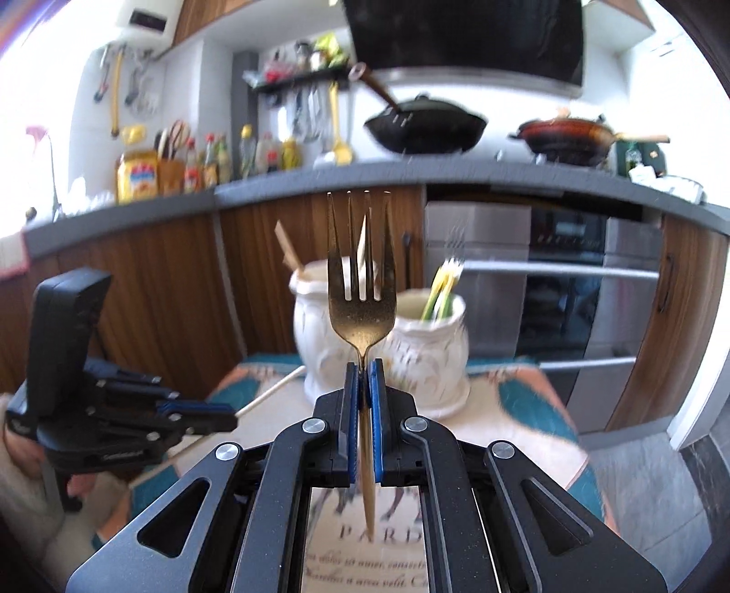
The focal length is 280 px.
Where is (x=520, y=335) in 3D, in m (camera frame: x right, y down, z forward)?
(0.333, 0.074, 0.535)

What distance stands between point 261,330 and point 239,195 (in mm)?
337

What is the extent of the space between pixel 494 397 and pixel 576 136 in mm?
705

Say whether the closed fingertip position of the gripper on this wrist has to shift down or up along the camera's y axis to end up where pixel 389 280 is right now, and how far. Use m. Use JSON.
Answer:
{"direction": "up", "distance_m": 0.046}

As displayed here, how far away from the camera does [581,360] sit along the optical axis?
1.694ft

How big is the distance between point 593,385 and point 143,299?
1.033 m

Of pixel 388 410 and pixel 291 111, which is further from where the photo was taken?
pixel 291 111

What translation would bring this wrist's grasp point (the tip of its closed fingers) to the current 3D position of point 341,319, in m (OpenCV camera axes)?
(-0.012, -0.028, 0.000)

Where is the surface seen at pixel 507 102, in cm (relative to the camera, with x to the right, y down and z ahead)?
(54.7, -76.9, 78.0)

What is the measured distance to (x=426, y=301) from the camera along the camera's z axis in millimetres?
294

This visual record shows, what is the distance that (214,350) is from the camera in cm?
60.2

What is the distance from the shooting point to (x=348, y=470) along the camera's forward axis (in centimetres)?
6.5

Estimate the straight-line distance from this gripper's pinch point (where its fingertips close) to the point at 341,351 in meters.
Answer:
0.125

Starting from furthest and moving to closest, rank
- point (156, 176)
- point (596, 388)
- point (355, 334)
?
point (156, 176)
point (596, 388)
point (355, 334)

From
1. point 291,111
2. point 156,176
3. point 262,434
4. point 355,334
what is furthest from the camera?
point 291,111

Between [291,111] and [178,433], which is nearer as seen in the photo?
[178,433]

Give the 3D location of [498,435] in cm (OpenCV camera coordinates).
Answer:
(13.4, 13.5, 23.7)

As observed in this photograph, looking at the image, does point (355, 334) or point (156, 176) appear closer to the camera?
point (355, 334)

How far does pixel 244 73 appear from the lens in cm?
81.9

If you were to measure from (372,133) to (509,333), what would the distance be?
25.03 inches

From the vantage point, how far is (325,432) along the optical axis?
76 mm

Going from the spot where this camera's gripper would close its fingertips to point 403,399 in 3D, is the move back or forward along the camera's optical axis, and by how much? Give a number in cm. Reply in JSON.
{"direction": "back", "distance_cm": 3.2}

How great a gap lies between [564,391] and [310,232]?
70.9 cm

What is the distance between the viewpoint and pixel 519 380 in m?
0.310

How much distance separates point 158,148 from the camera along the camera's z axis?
2.257ft

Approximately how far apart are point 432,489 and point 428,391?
7.98 inches

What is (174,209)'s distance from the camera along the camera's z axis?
438 millimetres
